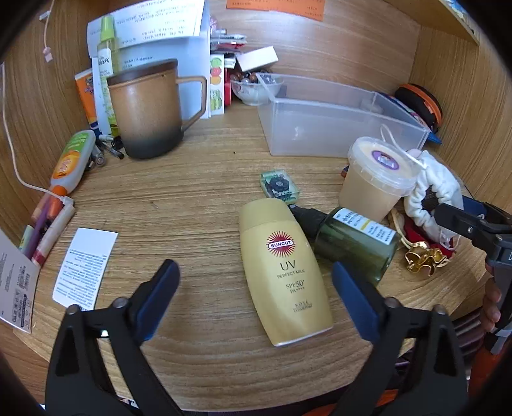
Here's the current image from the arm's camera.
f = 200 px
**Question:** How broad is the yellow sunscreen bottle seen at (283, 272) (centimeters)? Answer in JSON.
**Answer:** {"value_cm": 4.3}

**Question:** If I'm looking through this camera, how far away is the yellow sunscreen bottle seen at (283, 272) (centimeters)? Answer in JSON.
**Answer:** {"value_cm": 10.0}

